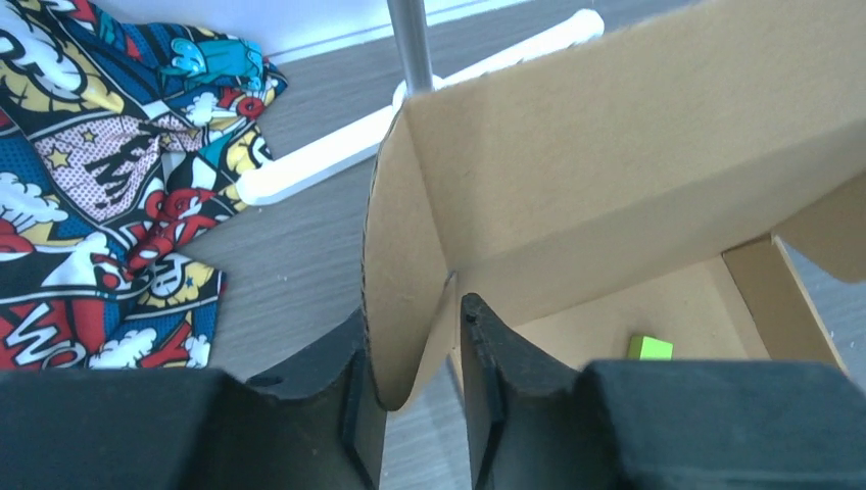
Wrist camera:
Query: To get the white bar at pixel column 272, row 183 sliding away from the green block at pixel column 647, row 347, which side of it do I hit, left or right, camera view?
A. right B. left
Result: A
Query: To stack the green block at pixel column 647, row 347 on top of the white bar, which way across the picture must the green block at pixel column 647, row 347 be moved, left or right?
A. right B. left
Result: B
